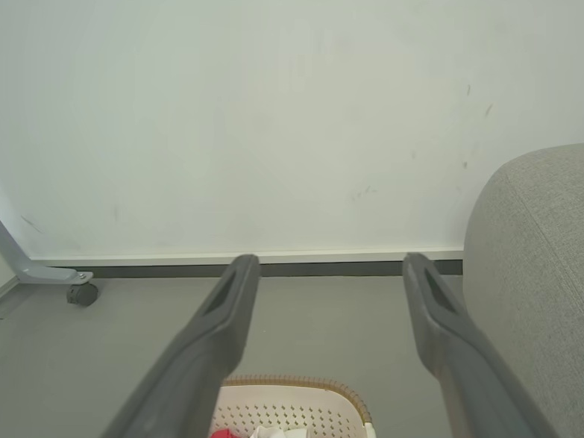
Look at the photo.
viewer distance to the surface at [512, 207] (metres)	0.379
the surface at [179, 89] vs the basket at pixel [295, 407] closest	basket at pixel [295, 407]
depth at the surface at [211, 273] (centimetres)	88.2
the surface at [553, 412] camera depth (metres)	0.221
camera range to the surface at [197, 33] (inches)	24.6
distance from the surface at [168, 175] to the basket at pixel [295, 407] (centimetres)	53.4
